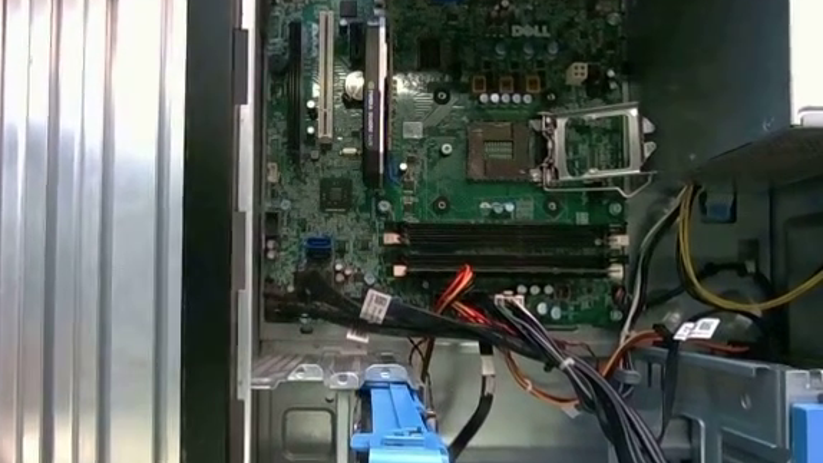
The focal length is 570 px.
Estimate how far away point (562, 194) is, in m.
0.39
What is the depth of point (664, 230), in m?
0.38
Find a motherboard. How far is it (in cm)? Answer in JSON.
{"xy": [448, 122], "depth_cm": 38.7}
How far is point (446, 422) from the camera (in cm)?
39.7
